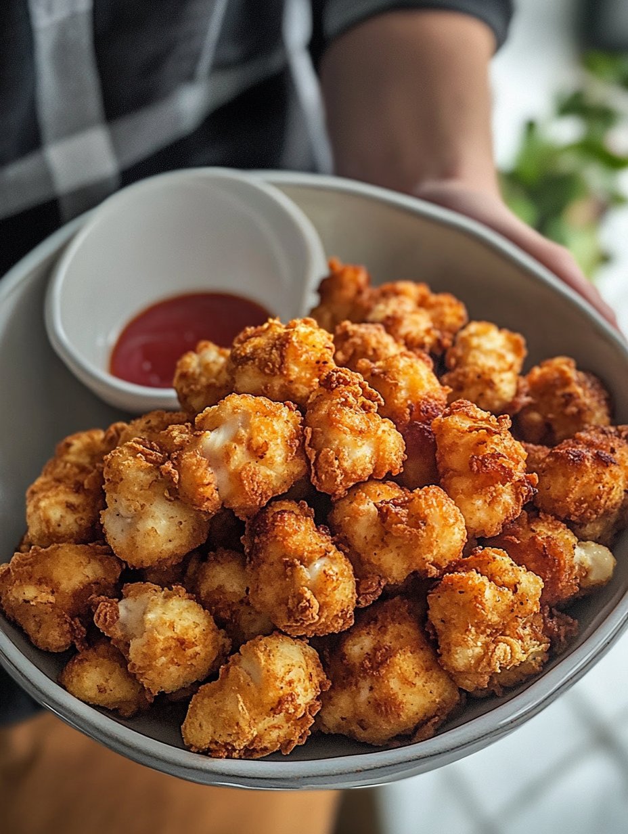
the bowl rim @ (101, 214)_width:
3.7 inches
the fried chicken piece @ (257, 700) real-world length:
1.6 inches
the bowl rim @ (101, 214) z distance from camera:
18.4 inches
the fried chicken piece @ (257, 700)/the ketchup @ (179, 333) closer to camera:
the fried chicken piece
the fried chicken piece @ (257, 700)–the ketchup @ (179, 333) distance:
6.7 inches
